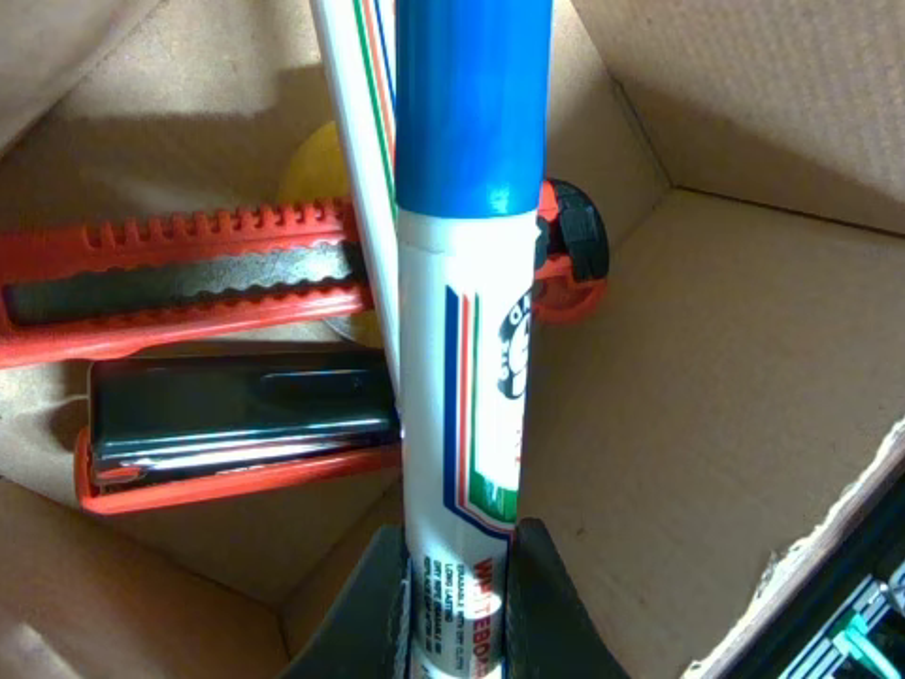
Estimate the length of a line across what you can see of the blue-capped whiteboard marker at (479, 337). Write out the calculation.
Physical size ~ 1.3 cm
Endpoints: (401, 336), (526, 339)
Size in pixels = sqrt((526 - 401)**2 + (339 - 336)**2) = 125 px
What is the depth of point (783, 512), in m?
0.120
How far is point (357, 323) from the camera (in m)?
0.159
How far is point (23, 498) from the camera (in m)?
0.142
